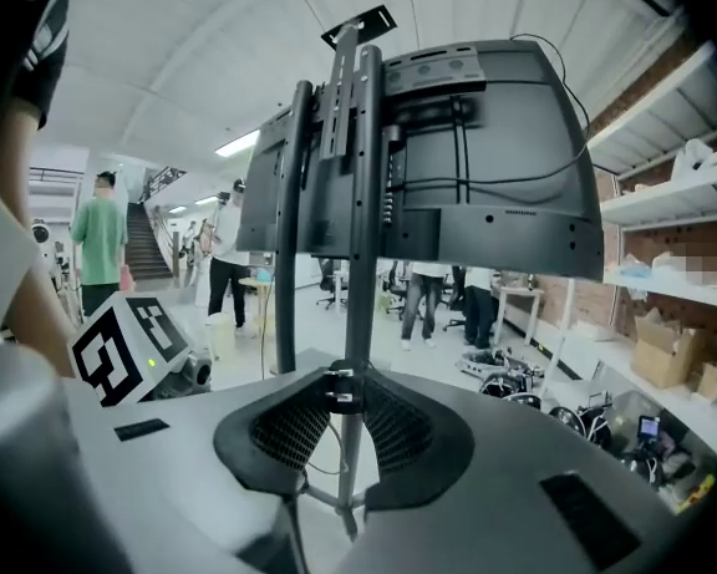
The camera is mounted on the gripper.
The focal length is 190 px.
1. Order the surface at <295, 211> and the surface at <340, 340> by distance to the camera: which is closest? Return JSON.
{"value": "surface at <295, 211>"}
2. Order the surface at <299, 155> and the surface at <209, 225> by distance to the camera: which is closest? Return JSON.
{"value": "surface at <299, 155>"}
3. Order the surface at <326, 291> and the surface at <304, 106> by distance to the camera: which is closest? Return JSON.
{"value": "surface at <304, 106>"}
4. What's the depth of the surface at <212, 229> in this frame (m)? Return JSON.
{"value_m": 1.6}
